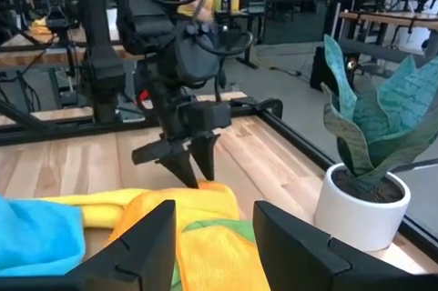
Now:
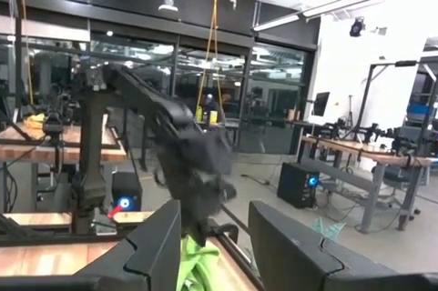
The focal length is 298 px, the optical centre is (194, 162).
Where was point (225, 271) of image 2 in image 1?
[271, 145]
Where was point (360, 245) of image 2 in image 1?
hidden
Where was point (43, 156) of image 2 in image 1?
[55, 59]
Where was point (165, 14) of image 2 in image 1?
out of view
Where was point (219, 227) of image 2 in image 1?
[261, 104]
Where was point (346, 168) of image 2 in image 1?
[391, 46]
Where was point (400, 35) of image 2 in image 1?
out of view
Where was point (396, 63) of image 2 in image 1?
out of view
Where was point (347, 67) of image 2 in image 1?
out of view
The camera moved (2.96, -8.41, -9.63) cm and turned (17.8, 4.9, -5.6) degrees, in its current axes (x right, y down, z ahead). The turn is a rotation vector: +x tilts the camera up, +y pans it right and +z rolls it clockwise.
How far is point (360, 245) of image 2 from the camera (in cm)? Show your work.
In image 1: hidden, so can't triangulate
Depth ≈ 283.6 cm
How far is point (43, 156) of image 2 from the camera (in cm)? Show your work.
In image 1: (55, 59)
Lens distortion: small
Without the rotation = (55, 59) rotated by (-17.8, -4.9, 5.6) degrees = (39, 139)
Parallax in y = 139 - 156 = -17 px
Pixels from centre = 139 - 162 = -23 px
Depth = (focal length * move down - pixels from centre * move ahead) / parallax = (298 * (-8.41) - (-23) * (-9.63)) / (-17) = (-2506.18 - 221.49) / (-17) = -2727.67 / (-17) = 160.5 cm
